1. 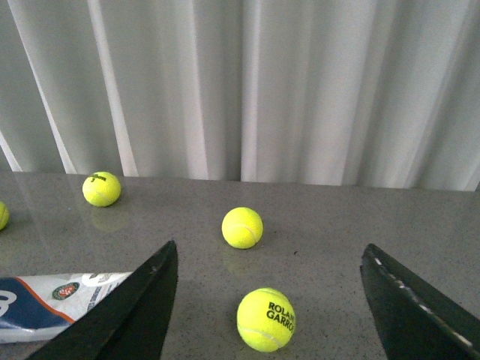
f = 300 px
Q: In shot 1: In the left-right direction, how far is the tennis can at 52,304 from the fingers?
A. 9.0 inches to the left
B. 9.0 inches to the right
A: A. 9.0 inches to the left
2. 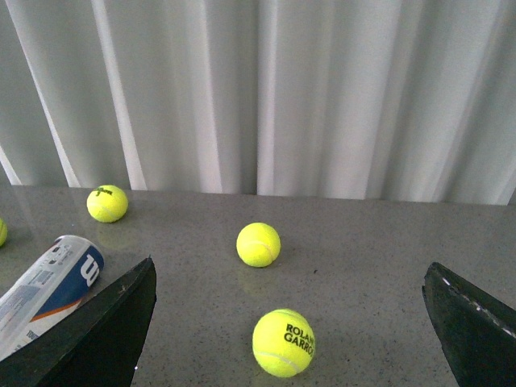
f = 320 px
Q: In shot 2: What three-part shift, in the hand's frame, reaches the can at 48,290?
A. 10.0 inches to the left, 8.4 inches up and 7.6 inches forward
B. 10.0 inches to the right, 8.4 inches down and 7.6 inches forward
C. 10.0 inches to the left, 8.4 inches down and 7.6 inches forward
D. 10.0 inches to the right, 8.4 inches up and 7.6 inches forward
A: C. 10.0 inches to the left, 8.4 inches down and 7.6 inches forward
